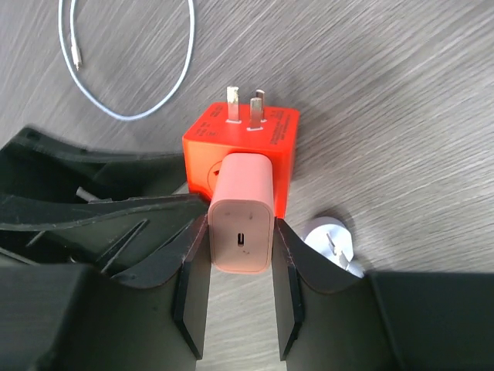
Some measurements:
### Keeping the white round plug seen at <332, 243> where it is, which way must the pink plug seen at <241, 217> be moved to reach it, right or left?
right

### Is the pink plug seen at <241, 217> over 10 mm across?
yep

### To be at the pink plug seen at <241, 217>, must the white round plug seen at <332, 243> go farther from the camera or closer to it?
closer

